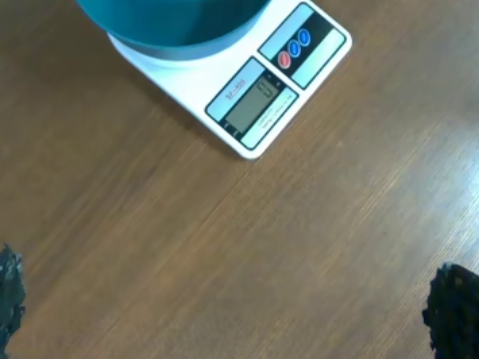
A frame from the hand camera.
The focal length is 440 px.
Moving forward 18 cm along where it's aimed, does the hand stay short of the red button? Answer yes or no. Yes.
How far ahead along the tool axis is the scale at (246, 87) from the TCP? Reply in plain English. The remaining forward travel before the fingers are even with the scale is 29.5 cm.
Give the horizontal offset in the image from the fingertips to the scale. Reply in plain English. The TCP must translate sideways to align with the scale, by 1.1 cm to the right.
left/right distance from the fingertips to the red button
Reply in plain English. Laterally, the red button lies away from the gripper tips by 4.6 cm to the right.
